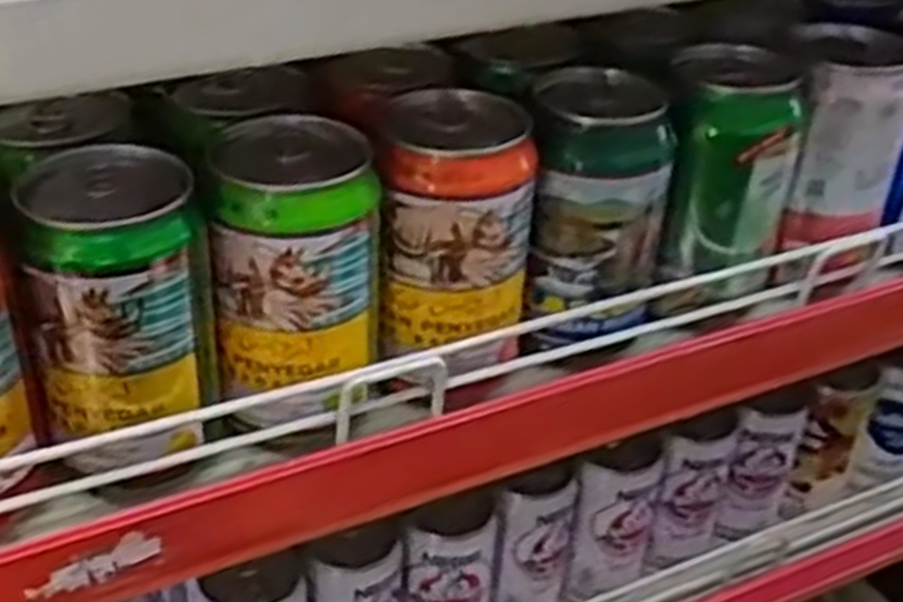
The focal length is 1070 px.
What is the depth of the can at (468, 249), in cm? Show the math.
Opposite edges: (458, 88), (458, 375)
Physical size: about 11.4 cm
Size in pixels = 375 - 88 = 287 px
Depth = focal length * physical size / size in pixels = 1070 * 11.4 / 287 = 42.5 cm
